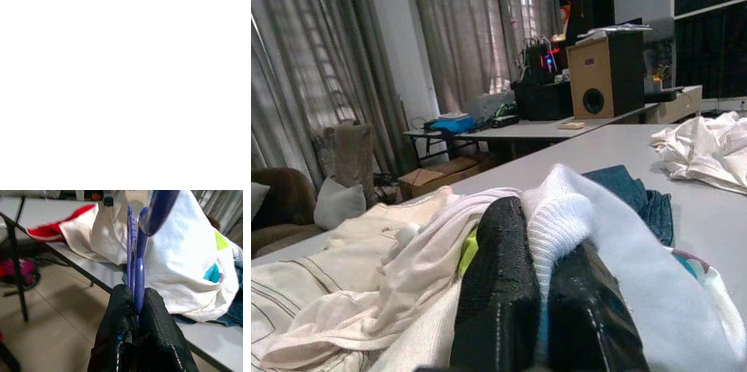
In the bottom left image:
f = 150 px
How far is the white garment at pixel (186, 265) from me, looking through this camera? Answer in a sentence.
I'd say 236 millimetres.
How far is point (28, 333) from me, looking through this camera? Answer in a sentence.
I'd say 891 millimetres.
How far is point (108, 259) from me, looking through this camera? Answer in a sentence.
I'd say 385 millimetres.
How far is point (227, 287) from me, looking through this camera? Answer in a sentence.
I'd say 252 millimetres.
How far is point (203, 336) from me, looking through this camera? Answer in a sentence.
I'd say 264 millimetres.
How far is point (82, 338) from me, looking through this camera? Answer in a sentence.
I'd say 916 millimetres.
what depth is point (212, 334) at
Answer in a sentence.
It's 268 millimetres away.
